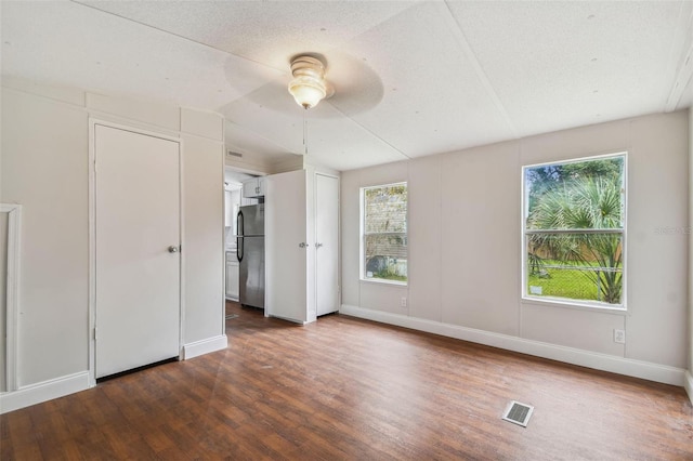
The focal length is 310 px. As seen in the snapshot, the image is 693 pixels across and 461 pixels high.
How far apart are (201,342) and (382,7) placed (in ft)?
11.0

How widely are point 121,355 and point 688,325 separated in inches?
188

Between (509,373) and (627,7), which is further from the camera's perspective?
(509,373)

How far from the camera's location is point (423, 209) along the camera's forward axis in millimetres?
4133

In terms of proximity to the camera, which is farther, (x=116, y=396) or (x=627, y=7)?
(x=116, y=396)

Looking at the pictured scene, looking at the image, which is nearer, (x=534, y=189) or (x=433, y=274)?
(x=534, y=189)

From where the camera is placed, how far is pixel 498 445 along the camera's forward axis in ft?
6.08

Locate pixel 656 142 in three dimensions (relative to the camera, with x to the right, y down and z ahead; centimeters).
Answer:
(263, -75, 267)

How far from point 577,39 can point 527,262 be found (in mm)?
2175

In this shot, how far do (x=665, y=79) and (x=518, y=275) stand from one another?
1972 millimetres

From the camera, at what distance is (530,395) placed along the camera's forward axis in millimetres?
2426

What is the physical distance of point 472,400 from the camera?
92.6 inches

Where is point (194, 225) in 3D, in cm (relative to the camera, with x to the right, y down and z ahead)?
(-158, -5, 326)

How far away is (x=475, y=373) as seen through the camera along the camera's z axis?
9.23 feet

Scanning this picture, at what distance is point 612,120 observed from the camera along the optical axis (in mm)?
2840

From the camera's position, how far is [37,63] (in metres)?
2.19

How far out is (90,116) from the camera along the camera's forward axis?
2.62 m

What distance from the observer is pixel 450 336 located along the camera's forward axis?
12.6 ft

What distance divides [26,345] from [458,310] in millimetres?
4002

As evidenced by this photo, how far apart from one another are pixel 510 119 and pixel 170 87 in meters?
3.05

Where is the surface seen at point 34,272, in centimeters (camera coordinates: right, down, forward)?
(-233, 31, 235)

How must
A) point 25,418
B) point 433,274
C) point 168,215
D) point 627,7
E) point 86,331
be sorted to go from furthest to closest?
point 433,274, point 168,215, point 86,331, point 25,418, point 627,7

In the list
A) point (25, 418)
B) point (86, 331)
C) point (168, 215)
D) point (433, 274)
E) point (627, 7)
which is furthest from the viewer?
point (433, 274)
